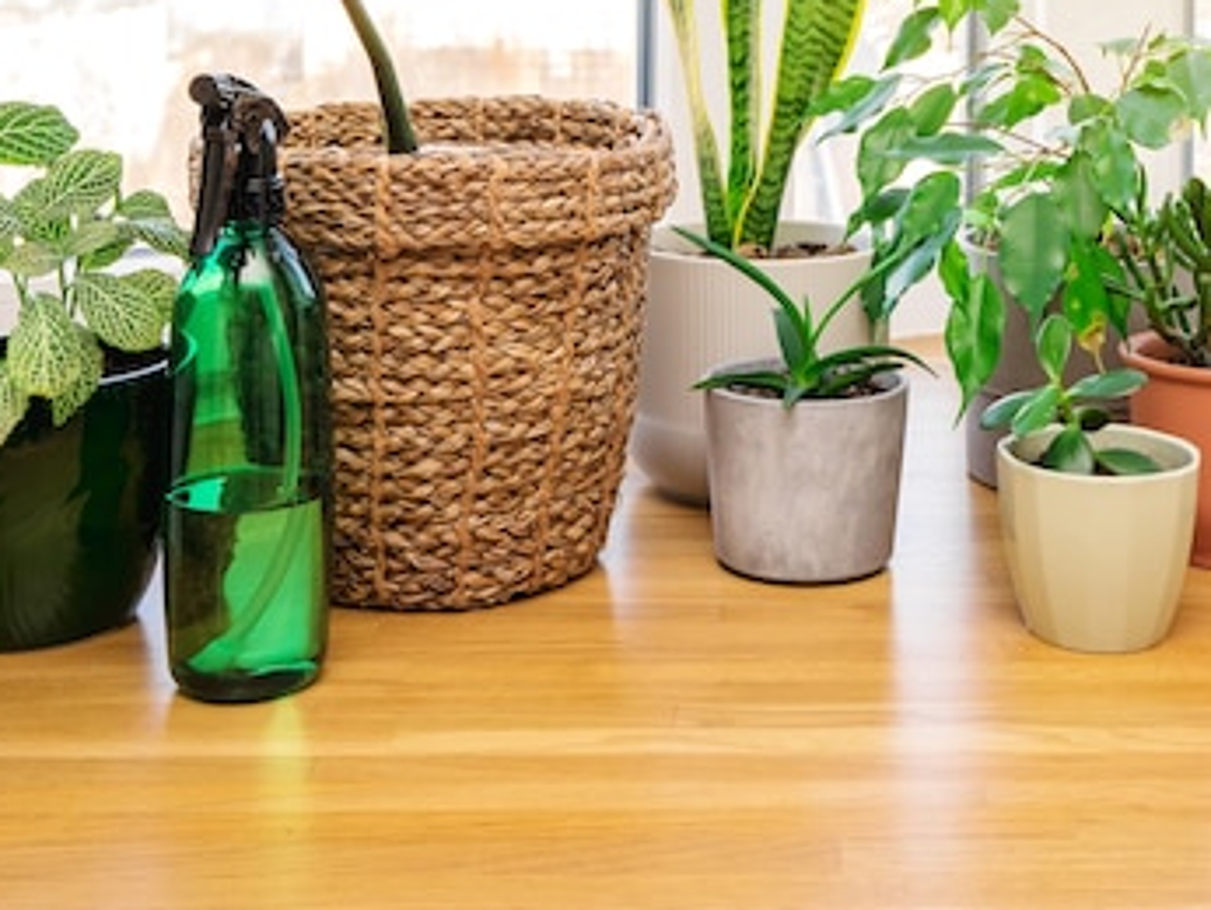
the wicker basket planter at (477, 337) overall length: 216 mm.
the green spray bottle at (250, 425) overall length: 248 mm.
the green spray bottle at (250, 425) width, estimated: 62 mm.
